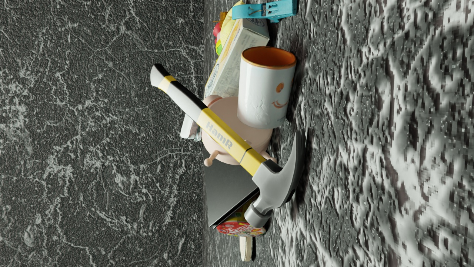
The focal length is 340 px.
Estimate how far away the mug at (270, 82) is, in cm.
52.9
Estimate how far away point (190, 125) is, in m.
0.83
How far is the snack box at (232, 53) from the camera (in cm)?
70.3
